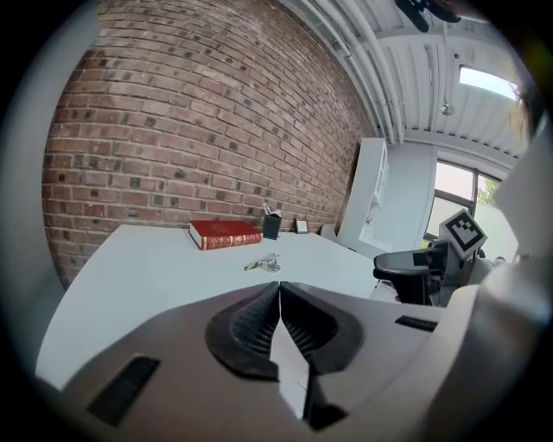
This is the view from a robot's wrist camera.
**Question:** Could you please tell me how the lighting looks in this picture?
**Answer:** The room is brightly lit, with daylight from the windows and a light overhead.

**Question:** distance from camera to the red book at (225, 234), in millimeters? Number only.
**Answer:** 448

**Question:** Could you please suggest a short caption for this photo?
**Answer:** A gripper faces a white desk with a red book on it, set against a brick wall.

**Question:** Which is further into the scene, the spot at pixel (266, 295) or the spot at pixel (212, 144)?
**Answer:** spot at pixel (212, 144)

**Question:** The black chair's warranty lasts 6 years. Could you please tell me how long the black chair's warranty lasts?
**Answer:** The black chair's warranty lasts 6 years.

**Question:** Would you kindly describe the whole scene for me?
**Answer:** A wide-angle view shows a white desk beside a brick wall, with a thick red book, a small metallic item and a dark pen holder on it. To the right are a black chair, a tall white shelf unit and windows. The gripper's dark fingers are at the bottom of the view.

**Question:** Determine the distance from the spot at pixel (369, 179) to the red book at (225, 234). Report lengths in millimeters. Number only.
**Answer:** 1433

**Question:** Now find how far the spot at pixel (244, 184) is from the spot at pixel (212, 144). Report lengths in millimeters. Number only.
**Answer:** 237

